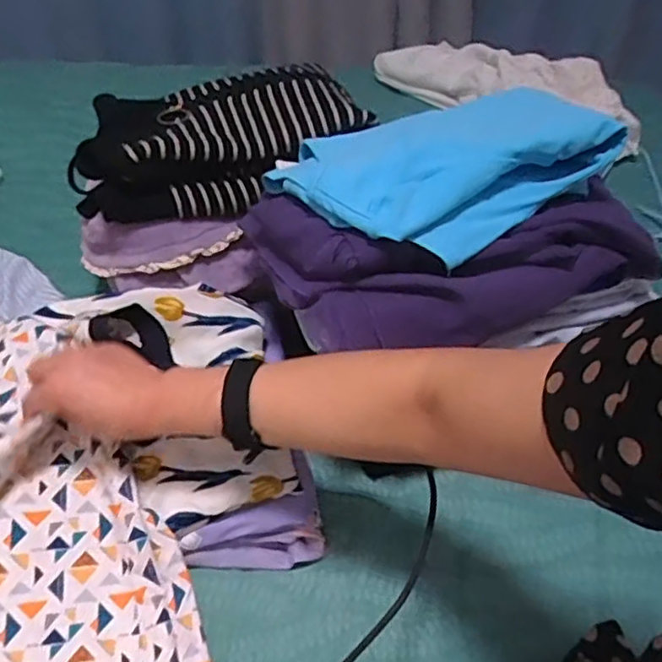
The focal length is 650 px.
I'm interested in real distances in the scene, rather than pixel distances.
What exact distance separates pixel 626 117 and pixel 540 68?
0.168 m

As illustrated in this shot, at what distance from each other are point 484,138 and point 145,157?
30.4 centimetres

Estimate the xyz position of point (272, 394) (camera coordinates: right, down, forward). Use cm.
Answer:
(-4.1, 4.5, 45.9)

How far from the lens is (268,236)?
581 millimetres

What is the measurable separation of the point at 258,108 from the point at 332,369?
365 mm

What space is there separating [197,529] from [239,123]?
399mm

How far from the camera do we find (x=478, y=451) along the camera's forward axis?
390 mm

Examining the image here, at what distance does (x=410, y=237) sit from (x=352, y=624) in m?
0.318

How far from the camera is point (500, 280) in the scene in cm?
54.0

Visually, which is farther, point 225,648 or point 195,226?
point 195,226

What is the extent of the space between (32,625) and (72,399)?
0.580 ft

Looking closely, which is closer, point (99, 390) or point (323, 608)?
point (99, 390)

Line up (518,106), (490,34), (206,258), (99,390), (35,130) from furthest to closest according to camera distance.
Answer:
(490,34) > (35,130) > (206,258) > (518,106) > (99,390)

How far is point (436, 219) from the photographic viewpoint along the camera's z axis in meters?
0.525

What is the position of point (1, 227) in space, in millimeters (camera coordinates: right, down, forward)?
(-466, -146, 925)

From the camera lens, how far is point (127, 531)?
53.3cm

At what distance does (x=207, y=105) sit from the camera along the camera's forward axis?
0.712m

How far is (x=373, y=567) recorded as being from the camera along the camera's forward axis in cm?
57.5

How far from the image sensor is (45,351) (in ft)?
1.901

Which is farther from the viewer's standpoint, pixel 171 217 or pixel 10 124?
pixel 10 124

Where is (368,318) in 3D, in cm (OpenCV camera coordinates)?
(3.0, -1.0, 52.0)

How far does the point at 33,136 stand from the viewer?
108.0 centimetres

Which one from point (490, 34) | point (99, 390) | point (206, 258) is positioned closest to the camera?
point (99, 390)
